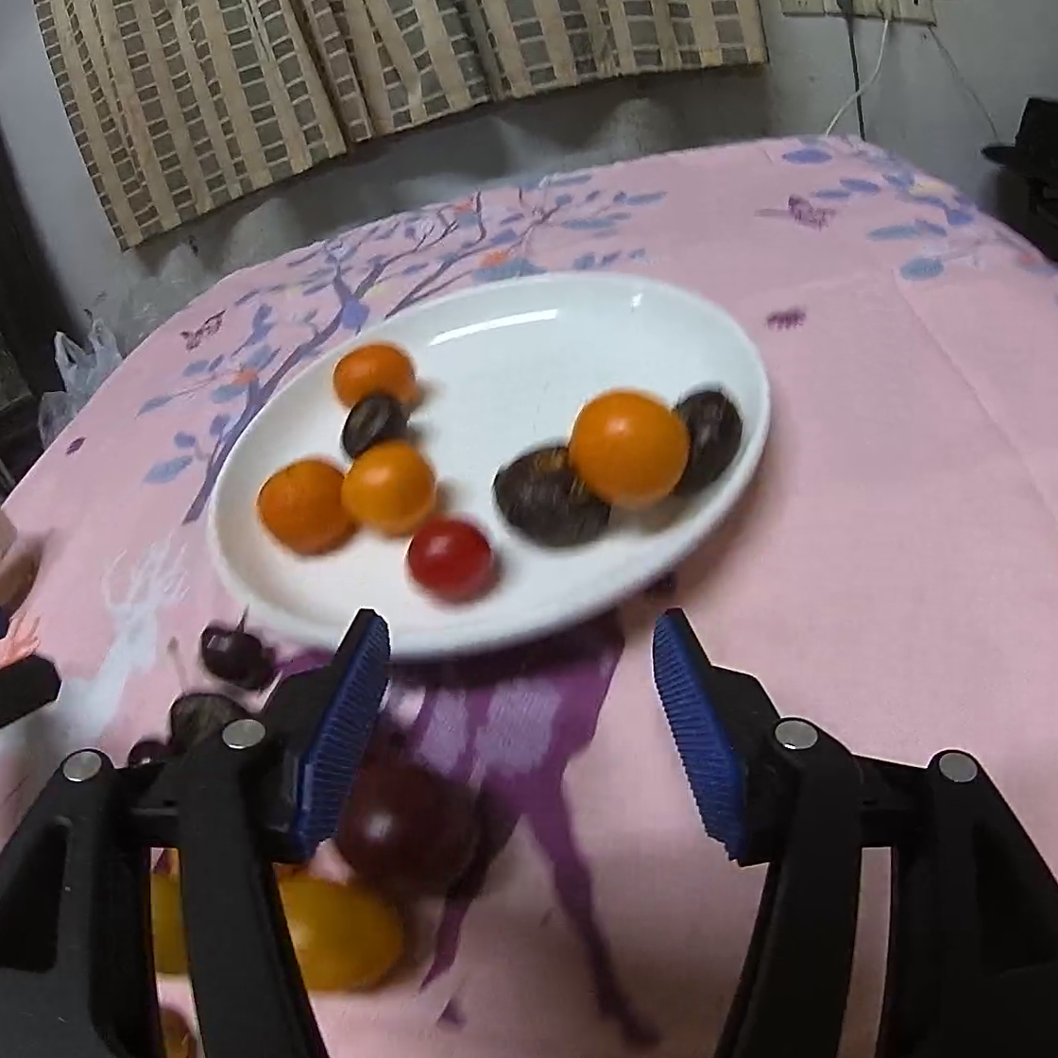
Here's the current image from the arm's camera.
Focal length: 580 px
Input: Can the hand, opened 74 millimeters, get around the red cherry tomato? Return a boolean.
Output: True
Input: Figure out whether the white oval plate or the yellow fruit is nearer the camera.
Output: Of the yellow fruit and the white oval plate, the shallower in depth is the yellow fruit.
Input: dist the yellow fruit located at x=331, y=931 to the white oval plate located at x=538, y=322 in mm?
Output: Going straight from the yellow fruit to the white oval plate covers 312 millimeters.
